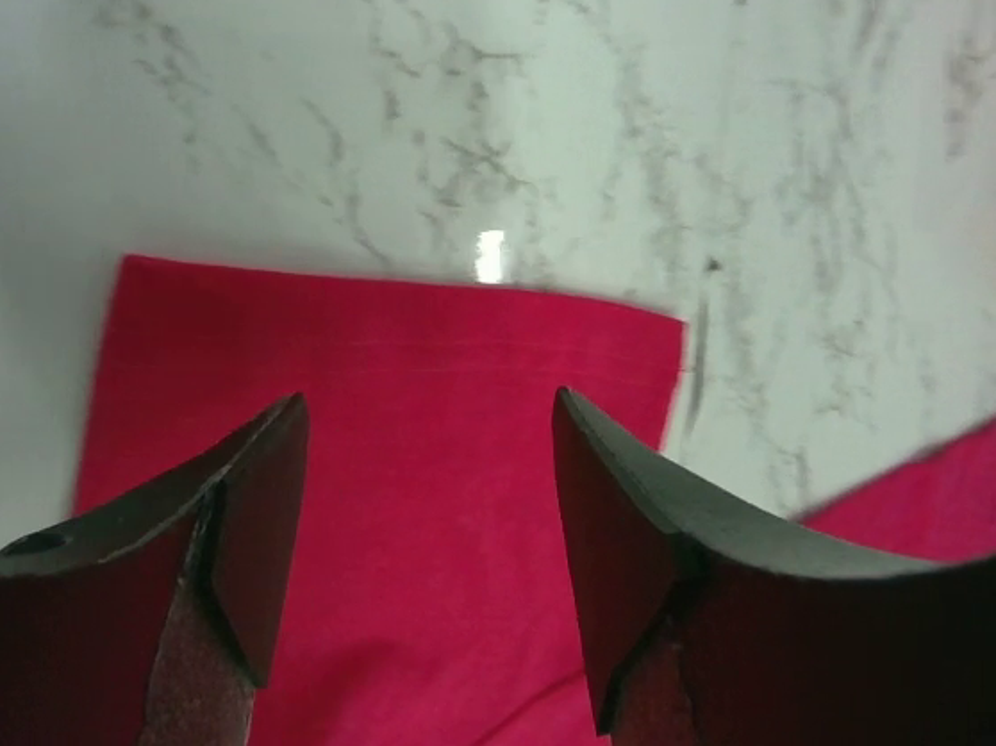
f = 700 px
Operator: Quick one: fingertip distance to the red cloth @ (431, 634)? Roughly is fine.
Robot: 0.09 m
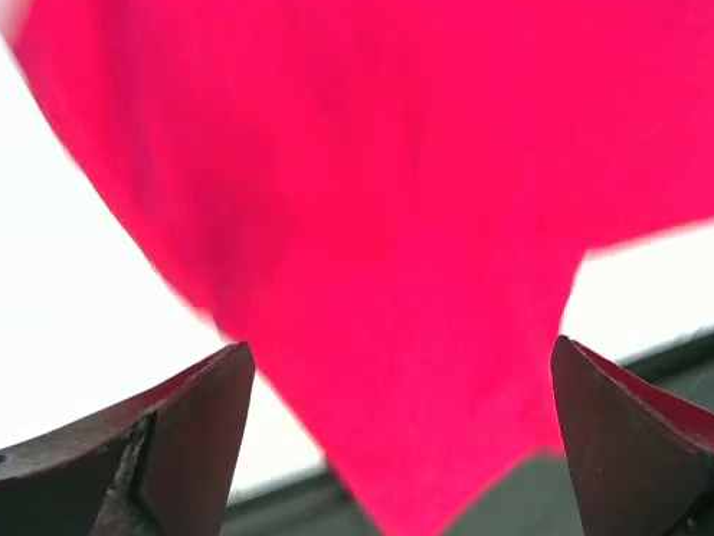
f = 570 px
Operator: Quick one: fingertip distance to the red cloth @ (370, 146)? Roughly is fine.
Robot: 0.15 m
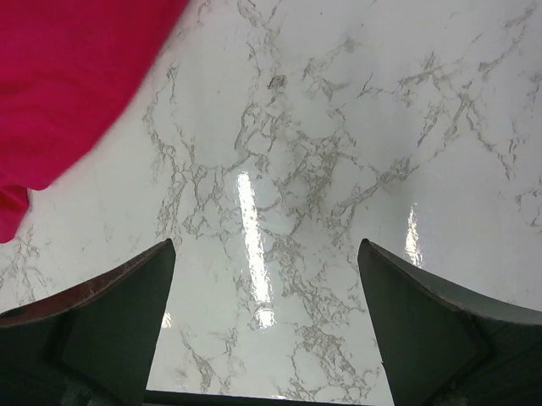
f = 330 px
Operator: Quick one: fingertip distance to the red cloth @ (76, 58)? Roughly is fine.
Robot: 0.22 m
